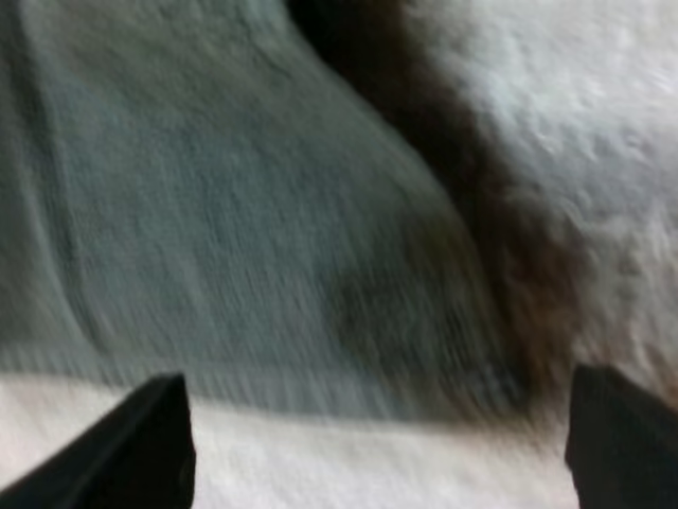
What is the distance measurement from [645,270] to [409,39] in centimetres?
6.7

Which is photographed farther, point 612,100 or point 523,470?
point 523,470

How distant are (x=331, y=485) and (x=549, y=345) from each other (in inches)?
3.30

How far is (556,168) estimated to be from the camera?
0.417 ft

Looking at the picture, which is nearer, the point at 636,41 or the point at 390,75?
the point at 636,41

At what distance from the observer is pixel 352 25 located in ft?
0.478

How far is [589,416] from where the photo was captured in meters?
0.093

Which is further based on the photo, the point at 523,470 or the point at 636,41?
the point at 523,470

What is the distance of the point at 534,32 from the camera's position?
12.4 centimetres

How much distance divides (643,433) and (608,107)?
0.066 meters

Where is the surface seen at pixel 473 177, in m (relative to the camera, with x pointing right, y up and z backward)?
(0.027, 0.019, -0.138)

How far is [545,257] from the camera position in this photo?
132 millimetres

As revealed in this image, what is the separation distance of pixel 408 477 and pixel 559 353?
0.057 metres

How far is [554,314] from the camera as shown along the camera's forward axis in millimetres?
134

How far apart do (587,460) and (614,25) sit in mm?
75

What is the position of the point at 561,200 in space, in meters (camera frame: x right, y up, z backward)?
(0.043, 0.013, -0.128)

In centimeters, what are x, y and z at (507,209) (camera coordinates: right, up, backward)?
(3.4, 1.1, -13.5)

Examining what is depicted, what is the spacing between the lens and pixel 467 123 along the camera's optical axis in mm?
136

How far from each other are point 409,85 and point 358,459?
10.0 cm

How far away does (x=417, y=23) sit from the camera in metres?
0.137

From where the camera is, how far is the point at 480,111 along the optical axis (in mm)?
134
